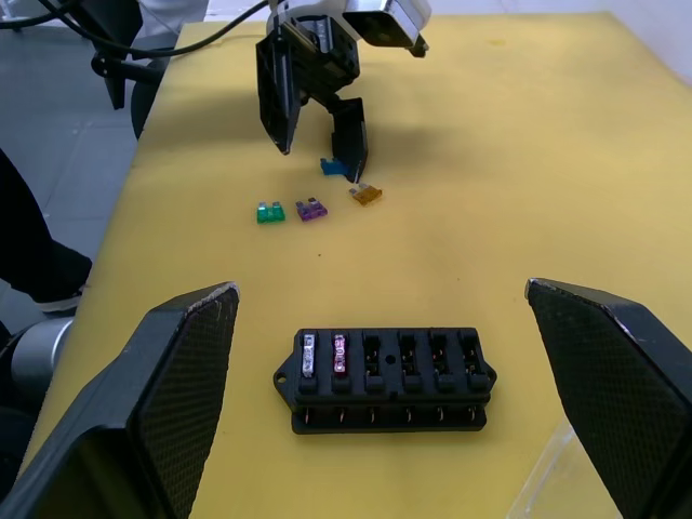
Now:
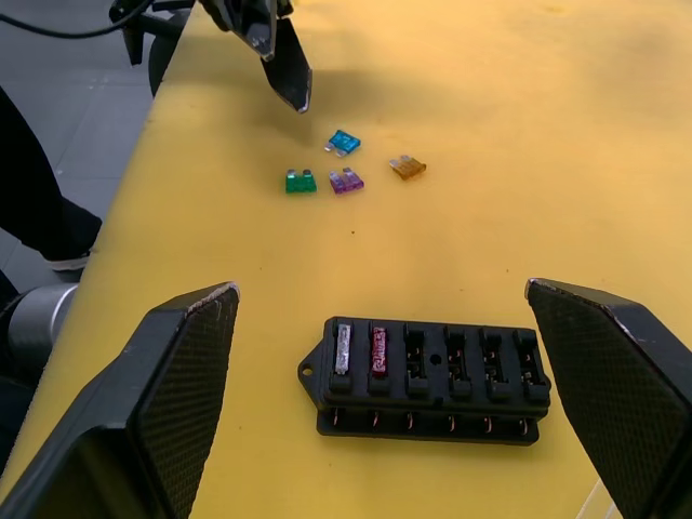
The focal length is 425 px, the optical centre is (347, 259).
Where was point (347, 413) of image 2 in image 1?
[317, 412]
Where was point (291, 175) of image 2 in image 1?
[262, 207]
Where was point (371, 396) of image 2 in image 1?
[335, 394]
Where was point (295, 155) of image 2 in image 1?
[266, 189]
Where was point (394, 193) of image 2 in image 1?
[355, 217]
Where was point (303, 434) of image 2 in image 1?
[279, 434]
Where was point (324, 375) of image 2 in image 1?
[295, 380]
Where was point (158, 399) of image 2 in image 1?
on the gripper
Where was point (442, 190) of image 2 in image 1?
[399, 212]
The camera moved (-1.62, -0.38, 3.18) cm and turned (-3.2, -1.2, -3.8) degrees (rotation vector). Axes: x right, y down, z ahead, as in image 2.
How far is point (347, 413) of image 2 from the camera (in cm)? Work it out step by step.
Same point in image 1: (317, 412)
Lens distortion: small
Without the rotation = (317, 412) rotated by (3.2, 1.2, 3.8) degrees = (317, 384)
Shift in x = 317 - 347 = -30 px
Pixels from centre = 317 - 347 = -30 px
Depth = (focal length * move right - pixels from centre * move ahead) / shift = (425 * (-1.62) - (-30) * 3.18) / (-30) = (-688.5 - (-95.4)) / (-30) = -593.1 / (-30) = 19.8 cm
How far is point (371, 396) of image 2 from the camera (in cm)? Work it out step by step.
Same point in image 1: (335, 394)
Lens distortion: small
Without the rotation = (335, 394) rotated by (3.2, 1.2, 3.8) degrees = (336, 367)
Shift in x = 336 - 371 = -35 px
Pixels from centre = 336 - 347 = -11 px
Depth = (focal length * move right - pixels from centre * move ahead) / shift = (425 * (-1.62) - (-11) * 3.18) / (-35) = (-688.5 - (-34.98)) / (-35) = -653.52 / (-35) = 18.7 cm
